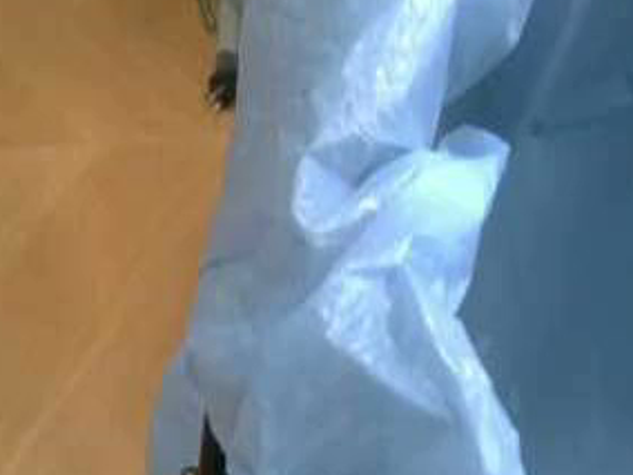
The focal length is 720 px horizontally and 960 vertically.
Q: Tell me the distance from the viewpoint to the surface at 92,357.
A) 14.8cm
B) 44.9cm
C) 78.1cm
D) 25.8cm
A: C
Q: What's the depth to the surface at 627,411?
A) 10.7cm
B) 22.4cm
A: B
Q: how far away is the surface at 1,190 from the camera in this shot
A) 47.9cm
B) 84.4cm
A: B
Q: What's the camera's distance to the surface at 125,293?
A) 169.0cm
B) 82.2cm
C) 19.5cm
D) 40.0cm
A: B
